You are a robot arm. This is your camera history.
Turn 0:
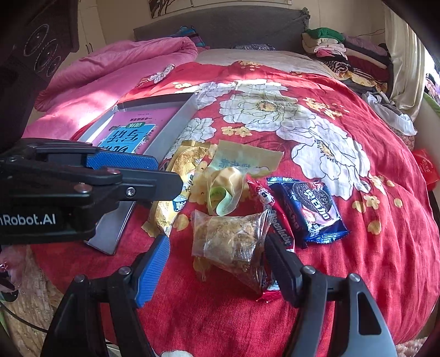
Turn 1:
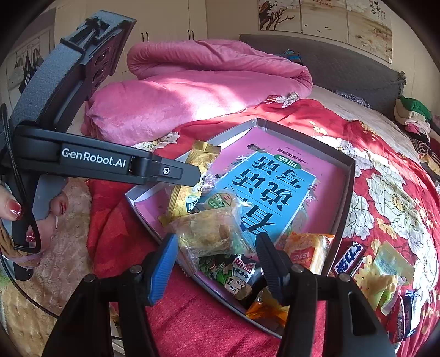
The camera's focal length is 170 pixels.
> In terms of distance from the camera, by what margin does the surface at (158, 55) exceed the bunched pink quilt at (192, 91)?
17 cm.
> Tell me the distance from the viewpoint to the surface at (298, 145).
30 cm.
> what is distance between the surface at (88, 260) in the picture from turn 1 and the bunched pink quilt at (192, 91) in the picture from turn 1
41 cm.
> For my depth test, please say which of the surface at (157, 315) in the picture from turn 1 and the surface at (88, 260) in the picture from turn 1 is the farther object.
The surface at (88, 260) in the picture from turn 1.
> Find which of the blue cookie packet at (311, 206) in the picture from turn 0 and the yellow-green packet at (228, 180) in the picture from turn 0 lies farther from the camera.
The yellow-green packet.
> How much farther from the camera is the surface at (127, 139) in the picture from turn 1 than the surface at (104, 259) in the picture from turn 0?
18 cm.
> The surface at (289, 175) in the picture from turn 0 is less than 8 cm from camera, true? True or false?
False.
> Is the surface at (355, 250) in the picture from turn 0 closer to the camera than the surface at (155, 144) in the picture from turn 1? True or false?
True.
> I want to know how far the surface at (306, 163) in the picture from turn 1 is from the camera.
26 cm.
